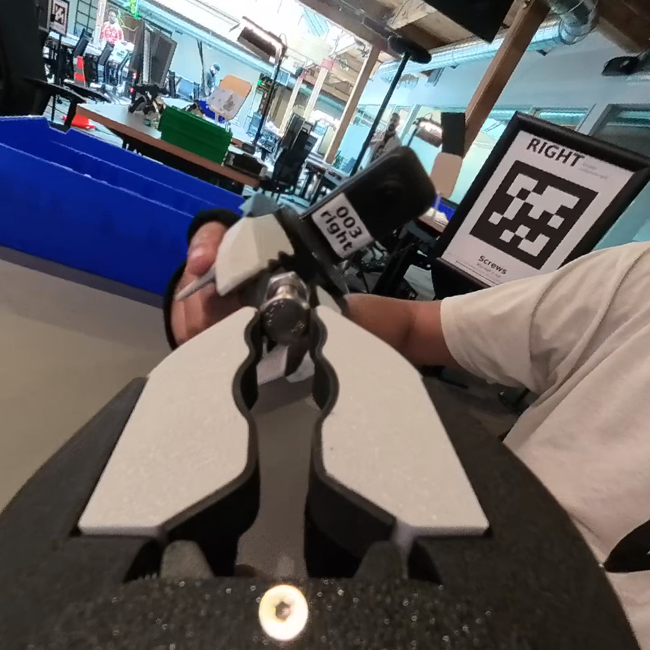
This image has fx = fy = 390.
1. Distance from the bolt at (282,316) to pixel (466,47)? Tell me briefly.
6.271 m or so.
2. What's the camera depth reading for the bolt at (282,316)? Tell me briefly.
It's roughly 0.124 m from the lens.
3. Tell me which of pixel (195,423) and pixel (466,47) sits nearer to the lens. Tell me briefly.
Pixel (195,423) is closest.
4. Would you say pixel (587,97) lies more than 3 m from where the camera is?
yes
